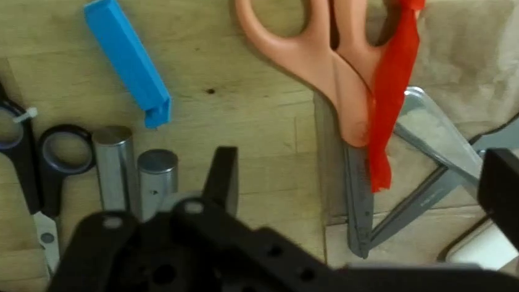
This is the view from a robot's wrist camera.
Does moving the peach scissors a short way to the left in the image take it farther from the blue clip?
Answer: no
If a scanner read the photo column by column starting from the right, which would it reach first: the peach scissors or the blue clip?
Answer: the peach scissors
